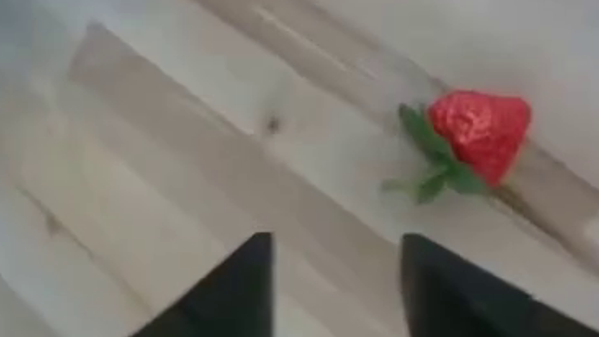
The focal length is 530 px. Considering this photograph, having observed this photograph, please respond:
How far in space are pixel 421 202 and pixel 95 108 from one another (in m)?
0.141

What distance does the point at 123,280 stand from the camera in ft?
0.771

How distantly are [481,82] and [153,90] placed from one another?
0.422 feet

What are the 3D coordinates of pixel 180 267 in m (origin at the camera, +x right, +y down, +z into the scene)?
(-0.050, 0.042, 0.226)

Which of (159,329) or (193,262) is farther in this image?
(193,262)

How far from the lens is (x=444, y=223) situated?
192 mm

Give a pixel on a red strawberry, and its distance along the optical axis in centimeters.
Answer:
[480, 134], 15.7 centimeters

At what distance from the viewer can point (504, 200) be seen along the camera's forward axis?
185 mm

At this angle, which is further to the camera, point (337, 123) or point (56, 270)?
point (56, 270)

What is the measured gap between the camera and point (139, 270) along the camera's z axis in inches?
9.13

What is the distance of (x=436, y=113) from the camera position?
164mm

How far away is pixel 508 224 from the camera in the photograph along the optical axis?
0.186 metres

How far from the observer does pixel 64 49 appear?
0.230m

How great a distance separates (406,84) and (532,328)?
133 mm

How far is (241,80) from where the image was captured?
8.20 inches

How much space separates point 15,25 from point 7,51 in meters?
0.013

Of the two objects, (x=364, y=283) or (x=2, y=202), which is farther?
(x=2, y=202)

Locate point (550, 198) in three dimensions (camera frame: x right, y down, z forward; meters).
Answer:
(0.085, 0.010, 0.181)
